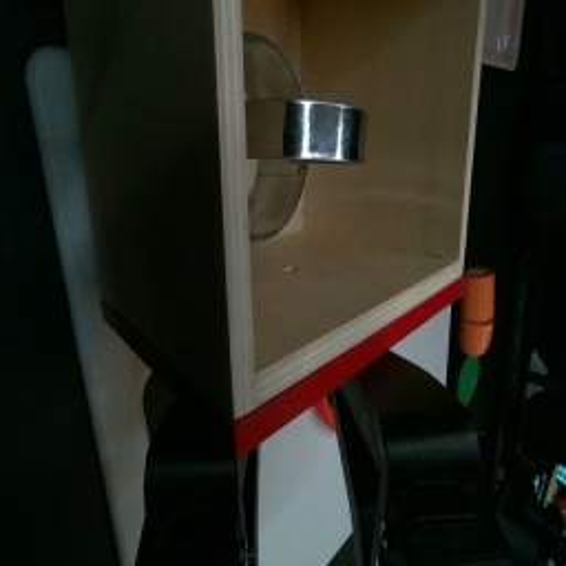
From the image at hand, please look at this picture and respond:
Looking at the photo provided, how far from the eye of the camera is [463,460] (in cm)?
7.1

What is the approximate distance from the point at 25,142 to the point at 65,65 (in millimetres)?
21

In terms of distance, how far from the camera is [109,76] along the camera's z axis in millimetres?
82

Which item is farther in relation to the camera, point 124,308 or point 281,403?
point 124,308

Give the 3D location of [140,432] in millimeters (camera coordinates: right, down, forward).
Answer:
(-59, 46, 141)

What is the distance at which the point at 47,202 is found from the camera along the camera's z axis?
0.361 feet

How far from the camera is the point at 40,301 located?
11.4 cm

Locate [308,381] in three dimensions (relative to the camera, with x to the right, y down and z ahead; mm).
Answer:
(6, 17, 80)

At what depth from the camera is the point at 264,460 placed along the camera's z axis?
0.682 ft

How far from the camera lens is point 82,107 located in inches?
3.90

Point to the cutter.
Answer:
(326, 129)

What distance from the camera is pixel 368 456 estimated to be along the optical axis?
0.361 ft

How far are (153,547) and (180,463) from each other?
0.012 metres

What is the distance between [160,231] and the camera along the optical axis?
0.248 ft

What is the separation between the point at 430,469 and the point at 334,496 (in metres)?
0.216

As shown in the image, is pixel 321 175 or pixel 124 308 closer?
pixel 124 308

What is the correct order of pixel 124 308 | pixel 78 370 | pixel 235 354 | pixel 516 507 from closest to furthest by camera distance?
pixel 235 354 < pixel 124 308 < pixel 78 370 < pixel 516 507

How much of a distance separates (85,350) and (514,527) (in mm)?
682

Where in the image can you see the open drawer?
[365,257]
